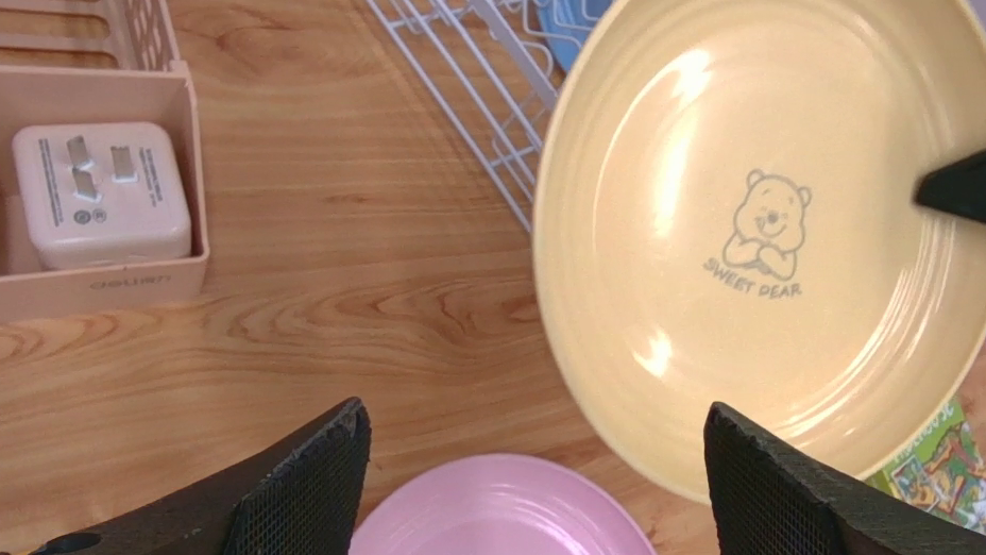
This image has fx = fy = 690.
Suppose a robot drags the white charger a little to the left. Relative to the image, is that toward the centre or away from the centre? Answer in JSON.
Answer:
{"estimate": "away from the centre"}
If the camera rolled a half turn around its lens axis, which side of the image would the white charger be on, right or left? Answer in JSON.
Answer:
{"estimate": "right"}
